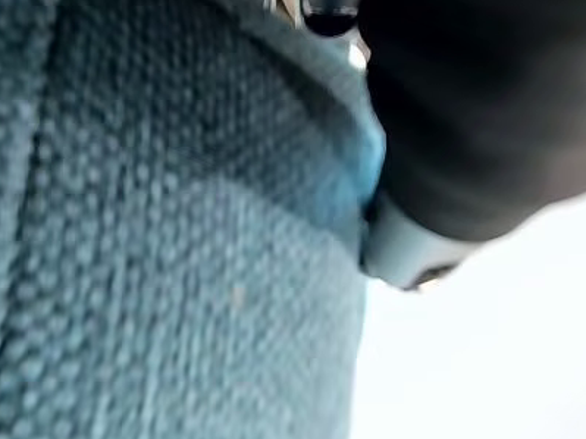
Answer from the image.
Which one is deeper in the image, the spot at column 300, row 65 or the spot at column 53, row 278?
The spot at column 300, row 65

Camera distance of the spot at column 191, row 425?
77 millimeters

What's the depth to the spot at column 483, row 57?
58 millimeters

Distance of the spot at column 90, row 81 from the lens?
69 millimeters

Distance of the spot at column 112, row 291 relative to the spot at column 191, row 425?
26 millimeters

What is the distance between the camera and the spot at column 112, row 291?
70 millimeters

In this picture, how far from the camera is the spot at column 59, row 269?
67 millimeters

